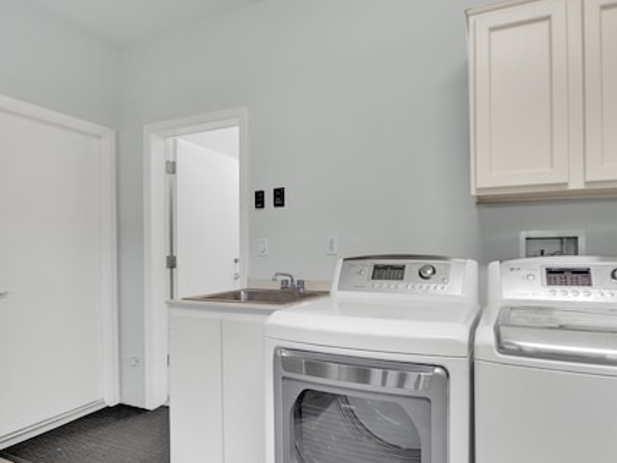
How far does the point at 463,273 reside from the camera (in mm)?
1516

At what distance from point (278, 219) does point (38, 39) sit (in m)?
1.89

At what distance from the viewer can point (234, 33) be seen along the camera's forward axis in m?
2.60

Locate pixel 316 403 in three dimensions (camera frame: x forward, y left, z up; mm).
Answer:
(1191, -30, -545)

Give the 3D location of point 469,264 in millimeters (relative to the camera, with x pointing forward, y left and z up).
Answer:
(1534, -666, -139)

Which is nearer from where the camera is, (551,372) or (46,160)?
(551,372)

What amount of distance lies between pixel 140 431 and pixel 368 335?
213 cm

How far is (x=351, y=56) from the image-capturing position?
220cm

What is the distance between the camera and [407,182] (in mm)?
2011

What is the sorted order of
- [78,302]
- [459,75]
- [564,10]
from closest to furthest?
1. [564,10]
2. [459,75]
3. [78,302]

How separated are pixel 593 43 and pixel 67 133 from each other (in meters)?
2.99

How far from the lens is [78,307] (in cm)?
279

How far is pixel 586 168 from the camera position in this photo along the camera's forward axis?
4.49 ft

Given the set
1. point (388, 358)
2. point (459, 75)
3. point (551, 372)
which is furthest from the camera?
point (459, 75)

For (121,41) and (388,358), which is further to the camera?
(121,41)

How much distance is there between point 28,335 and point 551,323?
286cm

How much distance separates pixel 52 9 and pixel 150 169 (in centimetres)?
110

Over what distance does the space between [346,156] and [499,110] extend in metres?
0.86

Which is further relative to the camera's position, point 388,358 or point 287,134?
point 287,134

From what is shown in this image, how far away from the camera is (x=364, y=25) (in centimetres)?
218

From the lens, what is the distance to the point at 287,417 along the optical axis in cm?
120

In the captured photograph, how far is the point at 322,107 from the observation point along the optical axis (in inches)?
89.1

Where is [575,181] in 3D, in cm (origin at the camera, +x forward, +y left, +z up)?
(139, -101, 19)
